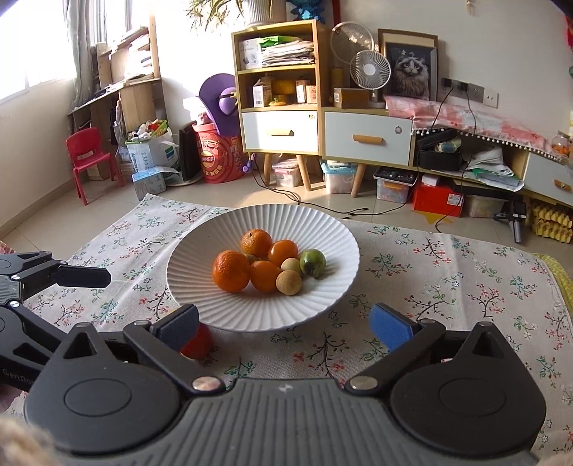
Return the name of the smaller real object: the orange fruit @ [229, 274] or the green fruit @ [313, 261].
The green fruit.
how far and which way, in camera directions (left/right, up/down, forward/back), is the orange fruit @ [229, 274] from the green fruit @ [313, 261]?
0.081 m to the left; 0.012 m down; 0.008 m back.
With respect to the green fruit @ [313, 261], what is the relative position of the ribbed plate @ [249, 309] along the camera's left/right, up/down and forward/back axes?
0.061 m to the left; 0.044 m down; 0.018 m back.
